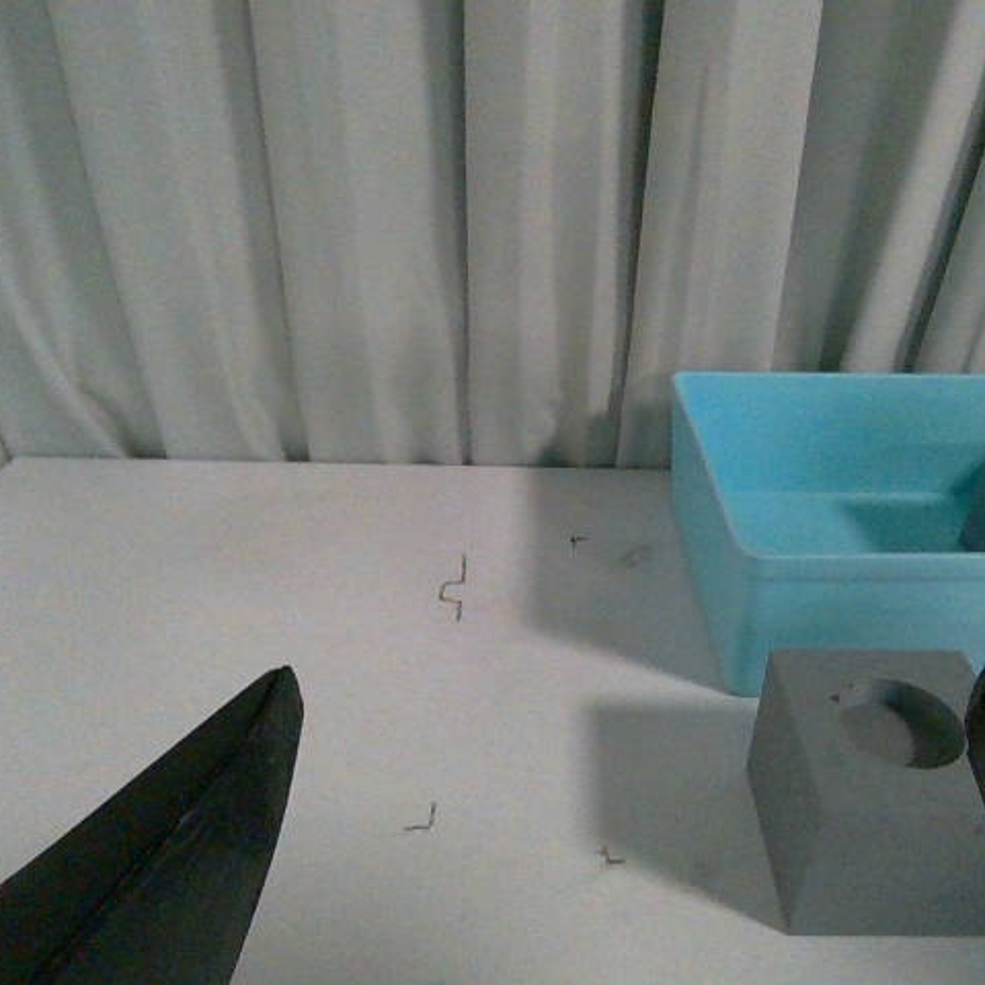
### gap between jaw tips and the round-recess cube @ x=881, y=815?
0.246 meters

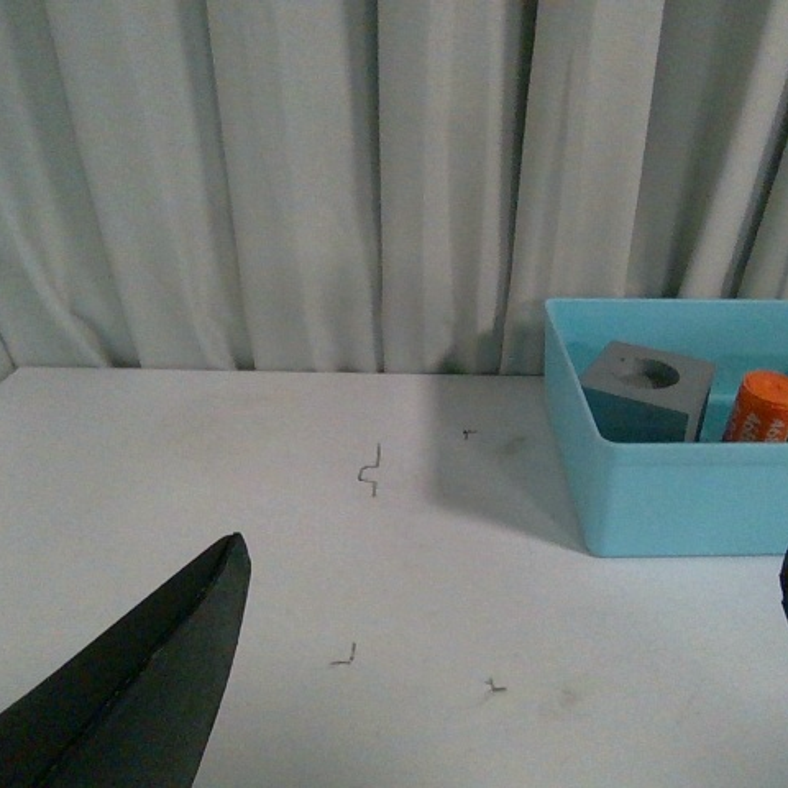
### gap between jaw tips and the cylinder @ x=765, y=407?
0.422 meters

